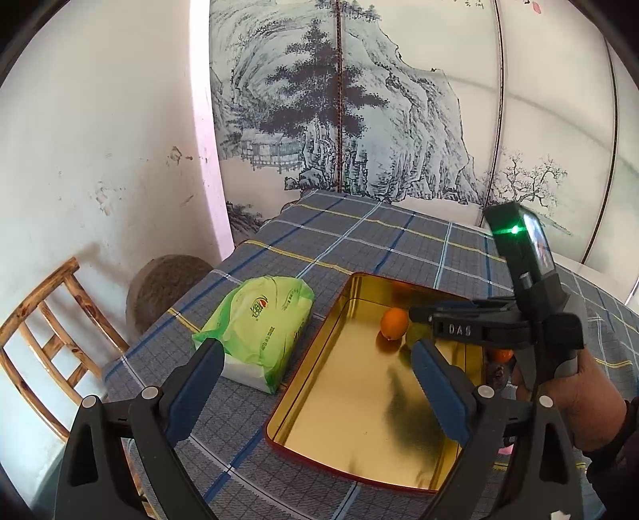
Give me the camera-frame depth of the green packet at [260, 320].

0.247 m

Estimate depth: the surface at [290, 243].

0.484 m

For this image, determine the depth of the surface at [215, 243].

1.081 m

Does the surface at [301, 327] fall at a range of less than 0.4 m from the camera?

yes

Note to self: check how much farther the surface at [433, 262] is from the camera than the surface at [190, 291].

0.068 m

